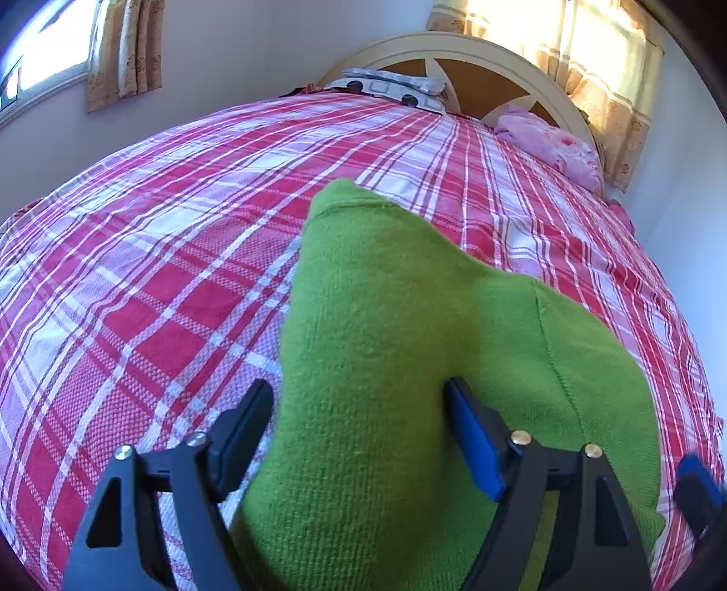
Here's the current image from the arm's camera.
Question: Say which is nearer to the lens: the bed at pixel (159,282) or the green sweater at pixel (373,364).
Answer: the green sweater

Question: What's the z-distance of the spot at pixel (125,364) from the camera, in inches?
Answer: 4.2 in

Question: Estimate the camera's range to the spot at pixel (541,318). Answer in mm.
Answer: 137 mm

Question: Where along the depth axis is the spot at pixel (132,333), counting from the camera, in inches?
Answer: 4.7 in

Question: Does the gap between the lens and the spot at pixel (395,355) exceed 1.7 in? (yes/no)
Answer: yes

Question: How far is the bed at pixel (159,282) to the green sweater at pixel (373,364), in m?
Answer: 0.150 m

